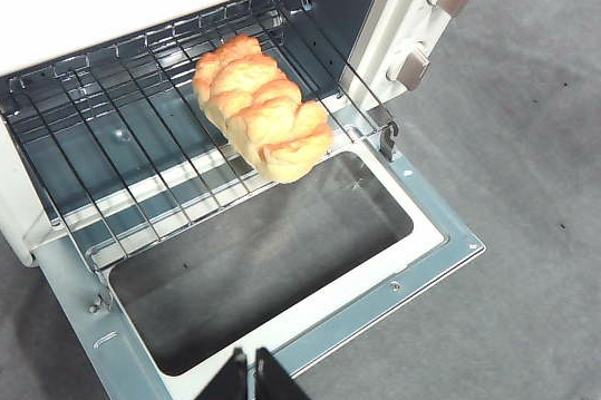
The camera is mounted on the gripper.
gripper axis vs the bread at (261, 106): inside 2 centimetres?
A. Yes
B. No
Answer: B.
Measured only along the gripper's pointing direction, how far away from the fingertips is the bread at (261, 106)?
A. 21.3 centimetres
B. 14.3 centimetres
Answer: A.
